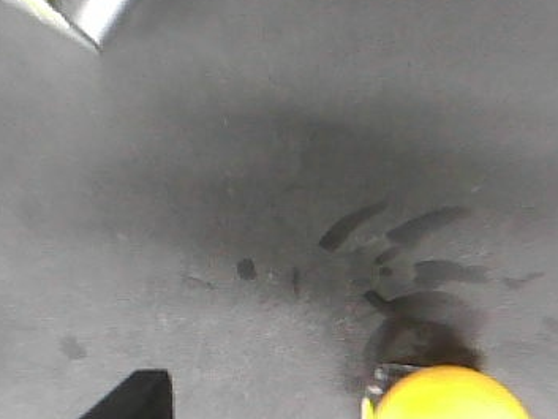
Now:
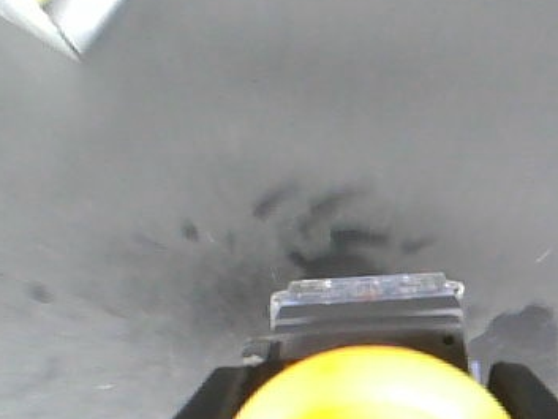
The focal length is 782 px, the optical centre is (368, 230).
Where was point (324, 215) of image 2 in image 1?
[406, 245]
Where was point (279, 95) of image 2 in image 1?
[345, 91]
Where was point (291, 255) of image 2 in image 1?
[368, 294]
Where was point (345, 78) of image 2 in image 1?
[427, 65]
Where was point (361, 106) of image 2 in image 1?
[448, 102]
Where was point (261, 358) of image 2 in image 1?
moved
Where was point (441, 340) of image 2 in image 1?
moved
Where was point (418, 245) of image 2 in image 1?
[522, 279]
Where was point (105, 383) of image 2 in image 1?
out of view
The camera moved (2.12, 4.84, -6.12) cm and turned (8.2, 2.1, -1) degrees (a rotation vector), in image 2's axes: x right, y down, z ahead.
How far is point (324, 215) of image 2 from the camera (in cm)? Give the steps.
Match in image 1: (406, 245)
Lens distortion: small
Corrected for the turn = (406, 245) rotated by (-8.2, -2.1, 1) degrees = (376, 358)
Shift in y = 358 - 215 = 143 px
Pixels from centre = 358 - 230 = 128 px
Depth = (focal length × move down - pixels from centre × move ahead) / shift = (782 × 4.84 - 128 × (-6.12)) / 143 = (3784.88 - (-783.36)) / 143 = 4568.24 / 143 = 31.9 cm
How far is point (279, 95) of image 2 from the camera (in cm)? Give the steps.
Match in image 1: (345, 91)
Lens distortion: small
Corrected for the turn = (345, 91) rotated by (-8.2, -2.1, 1) degrees = (318, 204)
Shift in y = 204 - 95 = 109 px
Pixels from centre = 204 - 230 = -26 px
Depth = (focal length × move down - pixels from centre × move ahead) / shift = (782 × 4.84 - (-26) × (-6.12)) / 109 = (3784.88 - 159.12) / 109 = 3625.76 / 109 = 33.3 cm
